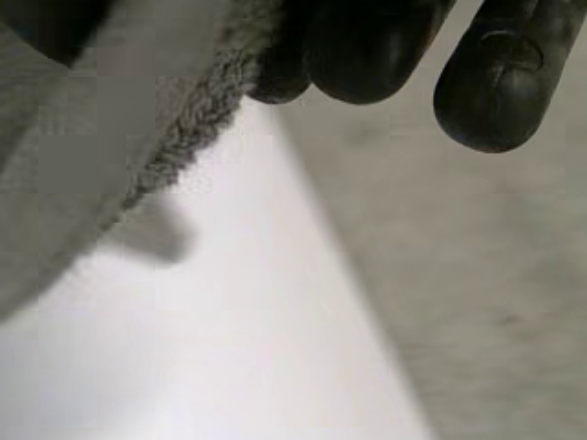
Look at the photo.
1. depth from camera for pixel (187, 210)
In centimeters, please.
About 47 centimeters from the camera.
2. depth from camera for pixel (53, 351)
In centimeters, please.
About 32 centimeters from the camera.
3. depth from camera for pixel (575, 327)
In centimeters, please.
About 61 centimeters from the camera.
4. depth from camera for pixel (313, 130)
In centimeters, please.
About 68 centimeters from the camera.
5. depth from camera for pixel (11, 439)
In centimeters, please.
About 28 centimeters from the camera.
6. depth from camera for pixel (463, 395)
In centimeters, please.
About 65 centimeters from the camera.
